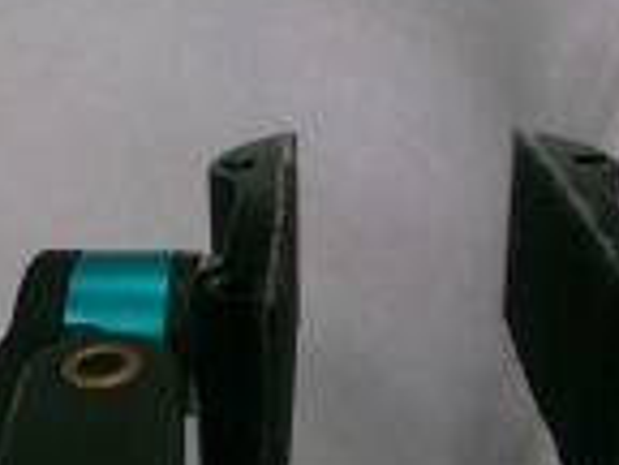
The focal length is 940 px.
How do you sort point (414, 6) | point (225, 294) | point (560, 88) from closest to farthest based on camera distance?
point (225, 294)
point (560, 88)
point (414, 6)

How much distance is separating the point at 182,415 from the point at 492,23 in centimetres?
11.6

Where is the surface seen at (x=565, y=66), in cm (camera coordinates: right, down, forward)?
(4.1, -2.7, 14.9)

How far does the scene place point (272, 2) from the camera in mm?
182

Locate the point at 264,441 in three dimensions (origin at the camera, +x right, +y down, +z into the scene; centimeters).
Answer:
(-0.4, 1.7, 7.6)

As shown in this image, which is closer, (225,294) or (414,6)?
(225,294)

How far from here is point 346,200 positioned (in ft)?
0.529

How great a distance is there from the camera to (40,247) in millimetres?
166

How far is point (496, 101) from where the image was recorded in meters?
0.159

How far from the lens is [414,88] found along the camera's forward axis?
16.7 cm

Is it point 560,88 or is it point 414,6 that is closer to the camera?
point 560,88

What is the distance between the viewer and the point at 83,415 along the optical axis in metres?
0.065

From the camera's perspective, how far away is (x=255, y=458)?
0.249 ft

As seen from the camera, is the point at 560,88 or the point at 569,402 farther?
the point at 560,88

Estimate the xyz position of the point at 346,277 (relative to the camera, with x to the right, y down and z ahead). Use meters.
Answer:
(0.006, 0.007, 0.154)

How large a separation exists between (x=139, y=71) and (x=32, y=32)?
0.093 ft

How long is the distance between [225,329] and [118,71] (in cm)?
12.1

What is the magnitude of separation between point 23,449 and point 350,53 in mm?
124

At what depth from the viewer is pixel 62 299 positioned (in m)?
0.080

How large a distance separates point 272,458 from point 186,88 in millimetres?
112

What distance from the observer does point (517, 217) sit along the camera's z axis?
0.328ft

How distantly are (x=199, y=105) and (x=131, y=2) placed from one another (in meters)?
0.033

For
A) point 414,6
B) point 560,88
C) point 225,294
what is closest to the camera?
point 225,294
